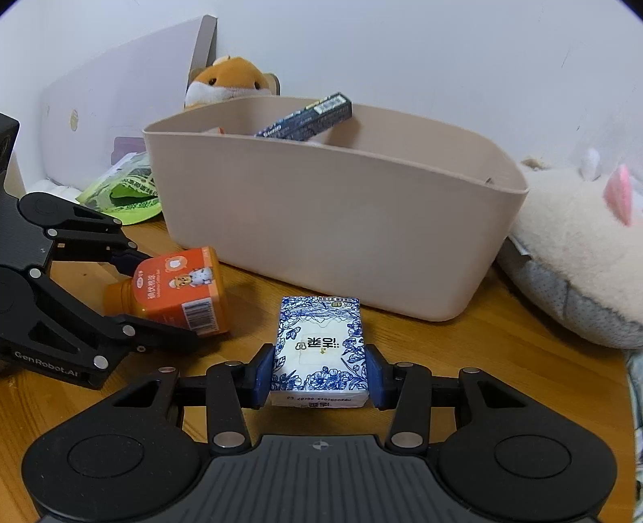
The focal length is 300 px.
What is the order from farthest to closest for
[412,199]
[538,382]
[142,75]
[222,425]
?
1. [142,75]
2. [538,382]
3. [412,199]
4. [222,425]

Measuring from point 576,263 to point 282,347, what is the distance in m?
0.212

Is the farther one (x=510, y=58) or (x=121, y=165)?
(x=121, y=165)

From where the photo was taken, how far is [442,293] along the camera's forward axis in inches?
7.44

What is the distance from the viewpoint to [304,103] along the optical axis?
0.330 m

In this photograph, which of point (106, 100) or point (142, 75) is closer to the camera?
point (142, 75)

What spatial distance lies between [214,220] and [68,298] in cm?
12.2

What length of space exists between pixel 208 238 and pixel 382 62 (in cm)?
39.7

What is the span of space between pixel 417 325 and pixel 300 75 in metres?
0.483

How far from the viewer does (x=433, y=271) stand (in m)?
0.179

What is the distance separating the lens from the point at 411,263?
181 millimetres

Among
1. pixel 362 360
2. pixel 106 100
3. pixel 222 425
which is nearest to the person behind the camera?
pixel 222 425

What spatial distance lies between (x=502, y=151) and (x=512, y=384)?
0.194 meters

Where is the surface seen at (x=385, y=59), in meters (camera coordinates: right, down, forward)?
(0.102, -0.326, 0.400)

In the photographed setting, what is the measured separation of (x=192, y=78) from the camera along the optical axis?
476mm

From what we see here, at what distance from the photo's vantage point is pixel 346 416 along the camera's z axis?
0.156 meters

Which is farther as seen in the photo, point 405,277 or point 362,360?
point 405,277

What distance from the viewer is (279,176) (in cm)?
16.8

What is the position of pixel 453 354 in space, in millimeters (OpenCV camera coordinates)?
(95, 65, 195)

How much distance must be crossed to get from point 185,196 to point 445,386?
0.209 m

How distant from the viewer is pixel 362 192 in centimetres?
15.9

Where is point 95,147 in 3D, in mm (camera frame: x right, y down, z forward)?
(-759, -401, 759)

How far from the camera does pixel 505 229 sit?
155 mm
